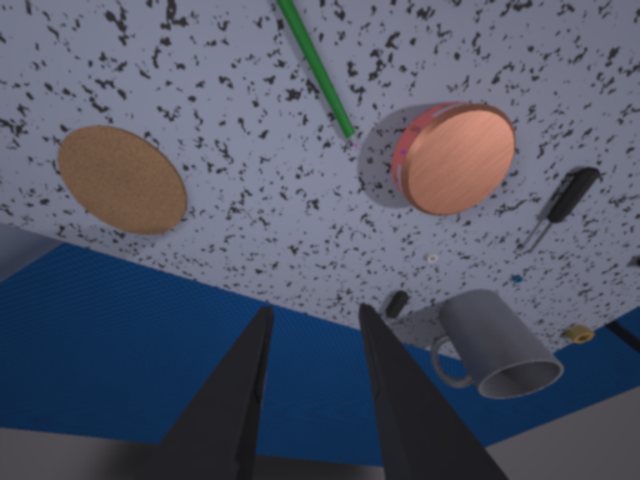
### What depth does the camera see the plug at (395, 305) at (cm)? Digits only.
29.2

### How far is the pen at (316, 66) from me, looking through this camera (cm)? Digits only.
15.8

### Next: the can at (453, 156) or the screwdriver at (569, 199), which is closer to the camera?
can

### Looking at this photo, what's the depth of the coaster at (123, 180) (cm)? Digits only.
20.0

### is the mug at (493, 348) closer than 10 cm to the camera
no

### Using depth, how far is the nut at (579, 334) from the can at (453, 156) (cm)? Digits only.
39.6

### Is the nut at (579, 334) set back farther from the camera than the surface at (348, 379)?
no

